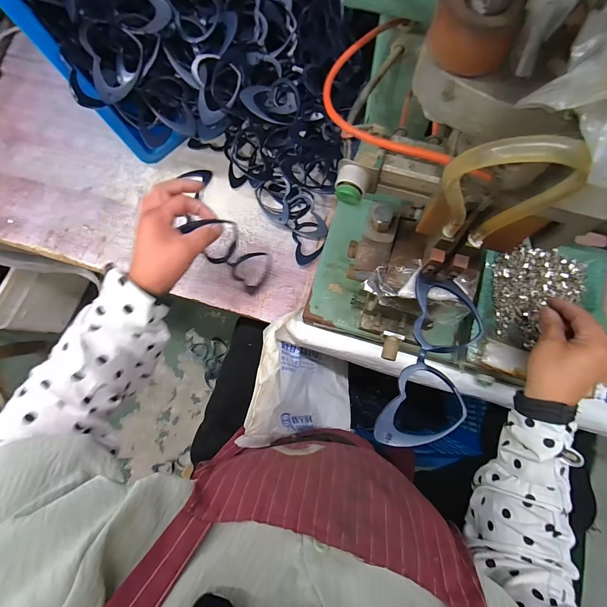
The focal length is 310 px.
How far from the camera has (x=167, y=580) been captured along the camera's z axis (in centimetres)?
18.3

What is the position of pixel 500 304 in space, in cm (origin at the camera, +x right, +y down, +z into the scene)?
(25.2, 0.3, 38.1)

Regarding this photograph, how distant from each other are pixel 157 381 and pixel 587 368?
1249mm

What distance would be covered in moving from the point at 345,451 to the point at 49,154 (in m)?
0.676

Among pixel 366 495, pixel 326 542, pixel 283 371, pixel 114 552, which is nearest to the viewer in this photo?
pixel 114 552

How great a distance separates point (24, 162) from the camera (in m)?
0.562

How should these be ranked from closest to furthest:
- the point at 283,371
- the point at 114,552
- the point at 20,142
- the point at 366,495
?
1. the point at 114,552
2. the point at 366,495
3. the point at 283,371
4. the point at 20,142

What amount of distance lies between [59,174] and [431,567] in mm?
736

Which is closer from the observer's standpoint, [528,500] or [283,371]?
[528,500]

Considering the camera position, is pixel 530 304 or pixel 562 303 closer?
pixel 562 303

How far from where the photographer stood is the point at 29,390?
296 millimetres

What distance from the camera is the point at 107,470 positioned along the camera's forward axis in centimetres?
28.1

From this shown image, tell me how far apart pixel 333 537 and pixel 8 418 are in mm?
302

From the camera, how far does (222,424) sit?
1.649ft

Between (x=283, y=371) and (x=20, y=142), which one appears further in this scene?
(x=20, y=142)

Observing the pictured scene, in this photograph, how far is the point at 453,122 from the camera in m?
0.147

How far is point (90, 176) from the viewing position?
1.788 feet

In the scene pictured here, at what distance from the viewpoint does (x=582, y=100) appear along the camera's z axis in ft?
0.330

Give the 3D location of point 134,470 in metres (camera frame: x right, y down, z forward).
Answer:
(-0.592, 0.594, 1.109)

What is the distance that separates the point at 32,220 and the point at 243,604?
62.5cm

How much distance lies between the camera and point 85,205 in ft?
1.744

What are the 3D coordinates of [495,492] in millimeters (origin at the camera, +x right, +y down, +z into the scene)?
(216, 212, 331)

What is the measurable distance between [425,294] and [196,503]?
248 millimetres
